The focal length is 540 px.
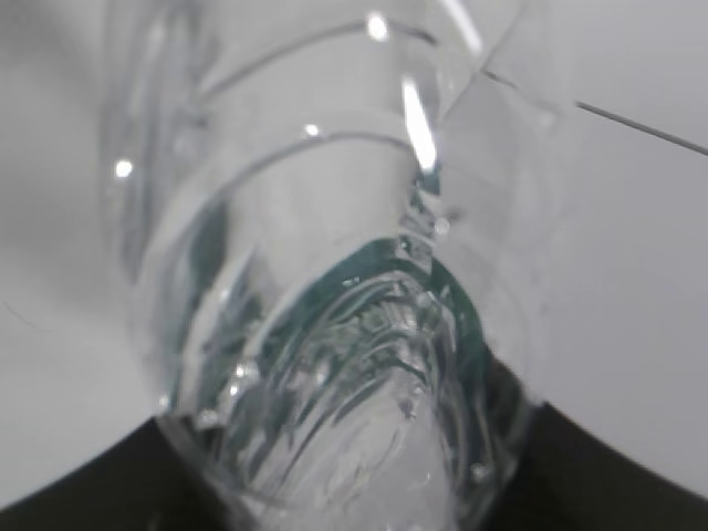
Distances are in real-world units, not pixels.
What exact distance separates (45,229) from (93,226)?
2.4cm

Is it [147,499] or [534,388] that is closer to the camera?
[147,499]

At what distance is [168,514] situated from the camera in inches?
2.38

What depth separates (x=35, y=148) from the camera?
9.61 inches

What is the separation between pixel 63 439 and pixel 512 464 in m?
0.35

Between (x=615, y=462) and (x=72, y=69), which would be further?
(x=72, y=69)

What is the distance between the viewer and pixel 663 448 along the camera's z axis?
0.36m

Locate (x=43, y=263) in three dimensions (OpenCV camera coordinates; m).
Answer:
(-0.156, 0.009, 0.273)

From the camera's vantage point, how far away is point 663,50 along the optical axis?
379mm

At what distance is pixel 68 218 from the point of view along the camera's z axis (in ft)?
0.89

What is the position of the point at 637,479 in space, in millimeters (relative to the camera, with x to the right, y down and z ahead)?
(34, 28, 66)

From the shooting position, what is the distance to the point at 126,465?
71mm

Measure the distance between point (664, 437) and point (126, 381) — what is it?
35.7 centimetres

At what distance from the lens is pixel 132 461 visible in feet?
0.23

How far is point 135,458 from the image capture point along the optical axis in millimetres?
72

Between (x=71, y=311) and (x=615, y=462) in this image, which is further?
(x=71, y=311)
